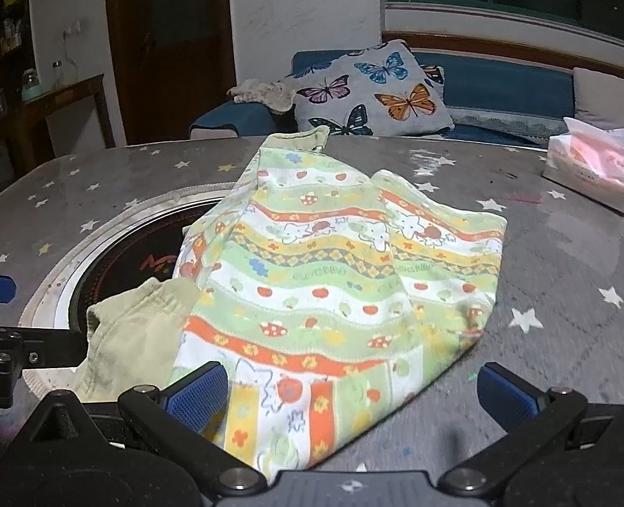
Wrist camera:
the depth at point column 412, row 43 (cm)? I'd say 184.9 cm.
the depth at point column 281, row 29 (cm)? I'd say 176.4 cm.
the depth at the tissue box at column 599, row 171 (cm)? I'd say 33.4 cm.
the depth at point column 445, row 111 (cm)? I'd say 144.5 cm.
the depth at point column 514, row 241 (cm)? I'd say 29.4 cm.
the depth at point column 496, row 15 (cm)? I'd say 183.1 cm.
